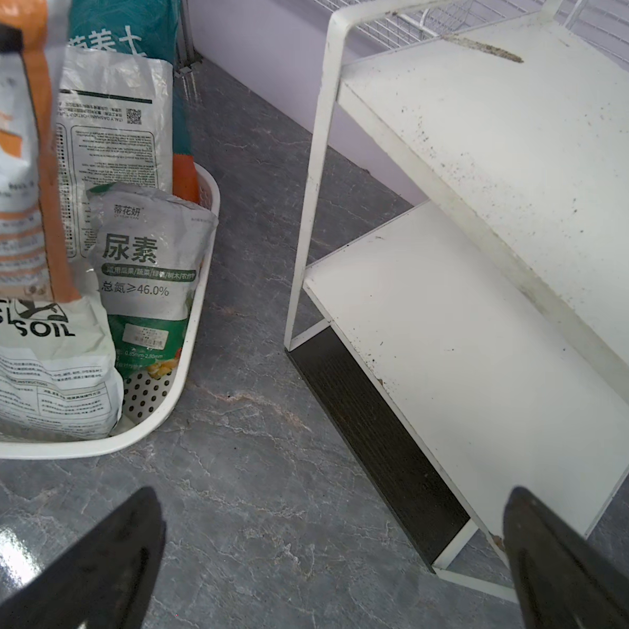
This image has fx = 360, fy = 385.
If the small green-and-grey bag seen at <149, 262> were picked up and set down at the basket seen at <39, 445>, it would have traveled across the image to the left.
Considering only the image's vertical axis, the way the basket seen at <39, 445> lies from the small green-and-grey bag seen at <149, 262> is down.
